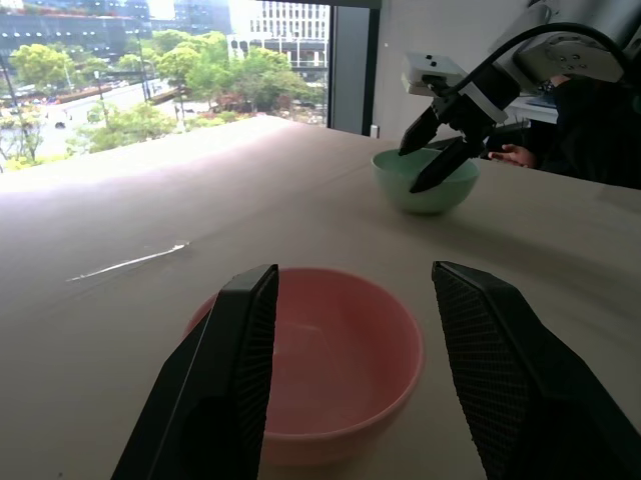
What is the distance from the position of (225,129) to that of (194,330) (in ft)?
2.669

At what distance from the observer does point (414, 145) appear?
16.99 inches

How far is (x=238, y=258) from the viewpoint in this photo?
0.378 metres

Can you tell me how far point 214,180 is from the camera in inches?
22.02

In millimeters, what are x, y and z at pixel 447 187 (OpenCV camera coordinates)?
(134, -58, 422)

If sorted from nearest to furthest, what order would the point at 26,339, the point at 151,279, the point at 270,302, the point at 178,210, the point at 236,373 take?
the point at 236,373 → the point at 270,302 → the point at 26,339 → the point at 151,279 → the point at 178,210

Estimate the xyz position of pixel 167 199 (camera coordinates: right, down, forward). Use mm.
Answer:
(-194, -54, 500)

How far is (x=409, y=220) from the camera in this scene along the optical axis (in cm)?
44.6

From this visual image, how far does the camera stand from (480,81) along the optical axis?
1.142 feet

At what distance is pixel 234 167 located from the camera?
24.16 inches

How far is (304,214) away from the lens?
0.465 m

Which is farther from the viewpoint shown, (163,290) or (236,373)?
(163,290)

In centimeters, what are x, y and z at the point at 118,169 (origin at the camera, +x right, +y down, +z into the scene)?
(-30.6, -11.0, 59.6)

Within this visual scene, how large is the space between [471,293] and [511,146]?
0.895 metres

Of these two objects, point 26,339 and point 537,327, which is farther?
point 26,339

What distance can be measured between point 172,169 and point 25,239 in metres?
0.235

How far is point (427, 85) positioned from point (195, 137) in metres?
0.518

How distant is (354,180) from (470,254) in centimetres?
23.0

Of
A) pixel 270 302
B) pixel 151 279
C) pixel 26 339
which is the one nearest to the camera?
pixel 270 302

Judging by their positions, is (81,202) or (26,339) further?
(81,202)

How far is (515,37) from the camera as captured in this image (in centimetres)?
31.6

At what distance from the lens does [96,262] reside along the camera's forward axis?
1.214 ft

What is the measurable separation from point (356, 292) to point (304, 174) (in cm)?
35.6
